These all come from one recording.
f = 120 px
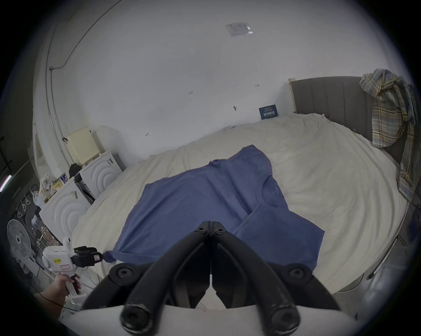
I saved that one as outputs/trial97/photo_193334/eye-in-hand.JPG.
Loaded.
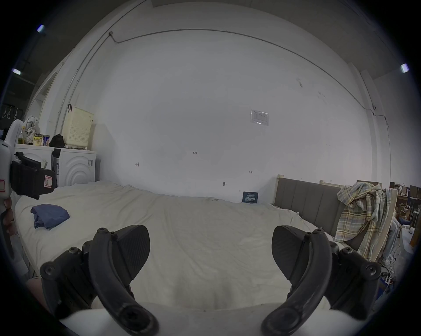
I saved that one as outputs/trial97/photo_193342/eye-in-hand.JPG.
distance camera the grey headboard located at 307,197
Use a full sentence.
In this image, the depth of the grey headboard located at 307,197 is roughly 71.2 centimetres.
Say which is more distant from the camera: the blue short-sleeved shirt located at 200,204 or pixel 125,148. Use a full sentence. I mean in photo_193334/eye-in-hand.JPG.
Of the blue short-sleeved shirt located at 200,204 and pixel 125,148, the one farther from the camera is pixel 125,148.
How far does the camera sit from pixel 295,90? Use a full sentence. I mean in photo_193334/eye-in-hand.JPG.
Pixel 295,90 appears at a camera distance of 77.7 centimetres.
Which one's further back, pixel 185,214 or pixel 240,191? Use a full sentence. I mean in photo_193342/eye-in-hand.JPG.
Of the two, pixel 185,214 and pixel 240,191, the farther is pixel 240,191.
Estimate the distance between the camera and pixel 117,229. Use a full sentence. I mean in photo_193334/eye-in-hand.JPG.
The camera's distance to pixel 117,229 comes out to 40.6 centimetres.
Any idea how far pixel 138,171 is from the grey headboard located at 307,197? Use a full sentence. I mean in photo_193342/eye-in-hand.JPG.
The segment joining pixel 138,171 and the grey headboard located at 307,197 has a length of 160.4 centimetres.
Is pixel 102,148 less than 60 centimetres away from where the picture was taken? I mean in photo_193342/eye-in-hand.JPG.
No.
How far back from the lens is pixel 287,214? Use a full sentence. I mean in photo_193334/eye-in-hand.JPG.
Measured from the camera, pixel 287,214 is 24.0 centimetres away.
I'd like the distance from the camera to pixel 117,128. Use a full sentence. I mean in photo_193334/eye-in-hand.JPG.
The depth at pixel 117,128 is 123.7 centimetres.
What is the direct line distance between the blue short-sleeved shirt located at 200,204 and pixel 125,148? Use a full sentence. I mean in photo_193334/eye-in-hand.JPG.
The straight-line distance between the blue short-sleeved shirt located at 200,204 and pixel 125,148 is 149.7 centimetres.
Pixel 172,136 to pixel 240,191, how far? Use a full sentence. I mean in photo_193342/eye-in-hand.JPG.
Taking depth into account, pixel 172,136 and pixel 240,191 are 92.3 centimetres apart.
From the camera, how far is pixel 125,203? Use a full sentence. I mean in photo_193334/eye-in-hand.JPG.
Seen from the camera, pixel 125,203 lies at a depth of 57.0 centimetres.
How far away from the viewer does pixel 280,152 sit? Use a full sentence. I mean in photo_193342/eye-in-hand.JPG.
The depth at pixel 280,152 is 129.9 centimetres.
